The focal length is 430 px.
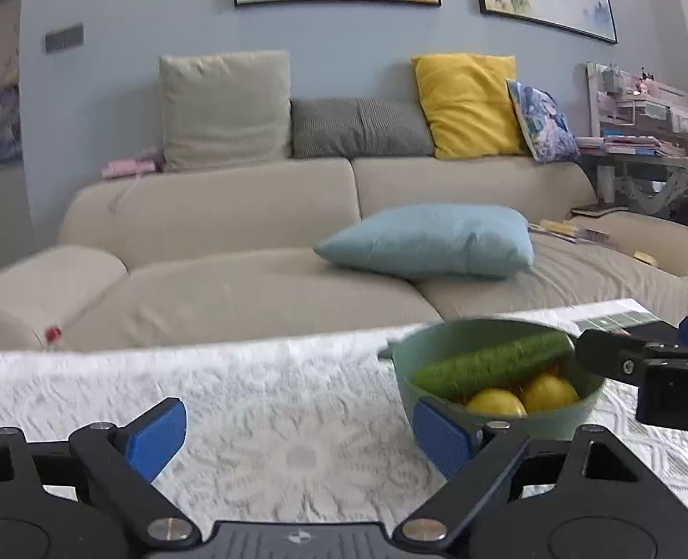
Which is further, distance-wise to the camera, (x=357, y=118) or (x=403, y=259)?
(x=357, y=118)

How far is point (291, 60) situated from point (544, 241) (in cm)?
104.7

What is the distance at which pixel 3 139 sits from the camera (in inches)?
79.94

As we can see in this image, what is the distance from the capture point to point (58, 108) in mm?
1286

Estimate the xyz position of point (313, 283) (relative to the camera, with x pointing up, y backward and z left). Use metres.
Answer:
(-0.008, -0.851, 0.060)

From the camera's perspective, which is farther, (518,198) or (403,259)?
(518,198)

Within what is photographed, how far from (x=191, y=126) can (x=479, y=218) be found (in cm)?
96.8

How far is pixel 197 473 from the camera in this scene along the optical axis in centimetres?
33.5

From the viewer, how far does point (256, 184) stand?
132.1cm

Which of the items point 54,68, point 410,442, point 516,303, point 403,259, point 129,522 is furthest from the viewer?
point 54,68

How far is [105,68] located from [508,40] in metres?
1.597

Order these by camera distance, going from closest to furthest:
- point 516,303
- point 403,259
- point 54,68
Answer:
point 516,303 < point 403,259 < point 54,68

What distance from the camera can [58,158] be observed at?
4.364 feet

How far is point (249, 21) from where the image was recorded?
135.4 cm

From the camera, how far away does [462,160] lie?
1.443m

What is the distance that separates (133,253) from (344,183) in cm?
70.4

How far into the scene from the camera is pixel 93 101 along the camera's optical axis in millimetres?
1310

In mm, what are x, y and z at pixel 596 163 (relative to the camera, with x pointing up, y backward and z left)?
(497, -1568, -1079)

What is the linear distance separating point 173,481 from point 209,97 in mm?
1279

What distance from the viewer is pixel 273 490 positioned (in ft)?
1.044

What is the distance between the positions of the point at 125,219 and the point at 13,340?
666mm

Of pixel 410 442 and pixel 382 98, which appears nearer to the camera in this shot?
pixel 410 442

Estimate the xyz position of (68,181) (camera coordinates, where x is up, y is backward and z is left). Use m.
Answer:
(0.382, -1.355, 1.017)
